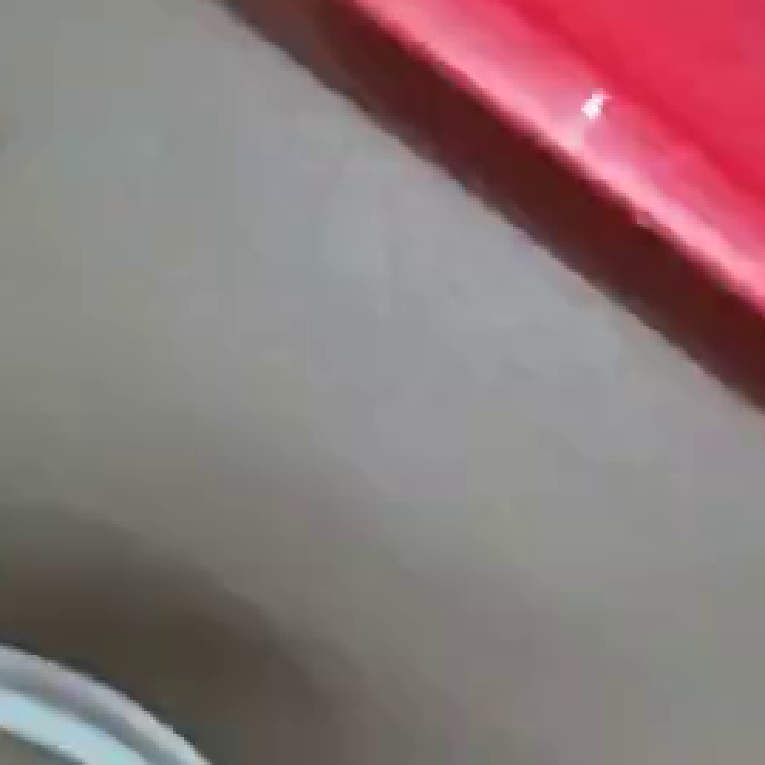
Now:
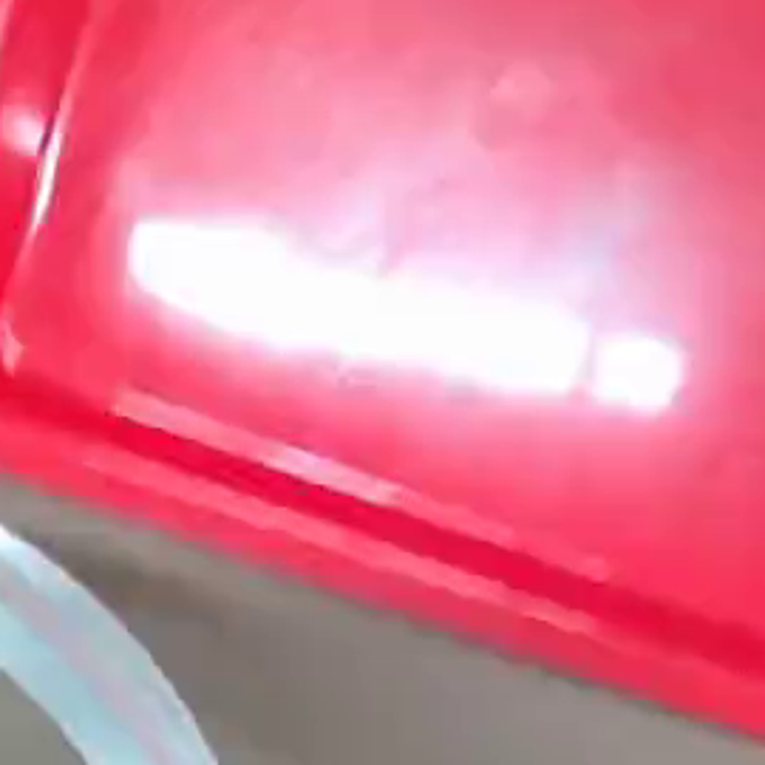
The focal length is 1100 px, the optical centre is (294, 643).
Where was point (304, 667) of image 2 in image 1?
[604, 445]
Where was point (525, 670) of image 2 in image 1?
out of view
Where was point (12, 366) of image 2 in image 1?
out of view
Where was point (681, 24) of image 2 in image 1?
out of view
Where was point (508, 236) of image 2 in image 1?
out of view
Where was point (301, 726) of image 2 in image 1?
[569, 535]
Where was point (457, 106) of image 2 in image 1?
out of view
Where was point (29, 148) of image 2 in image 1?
out of view
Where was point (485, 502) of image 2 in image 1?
out of view
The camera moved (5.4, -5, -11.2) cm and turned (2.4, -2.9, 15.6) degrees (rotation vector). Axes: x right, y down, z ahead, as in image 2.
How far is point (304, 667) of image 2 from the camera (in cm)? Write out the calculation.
Match in image 1: (604, 445)
Lens distortion: small
Corrected for the turn = (604, 445) rotated by (-2.4, 2.9, -15.6) degrees = (602, 405)
Disparity in x = 602 - 304 = 298 px
Pixels from centre = 602 - 294 = 308 px
Depth = (focal length · move right - pixels from centre · move ahead) / disparity = (1100 · 5.4 - 308 · (-11.2)) / 298 = (5940 - (-3449.6)) / 298 = 9389.6 / 298 = 31.5 cm
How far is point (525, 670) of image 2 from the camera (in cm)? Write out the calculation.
Match in image 1: out of view, so can't triangulate
Depth by eye ≈ 31.3 cm
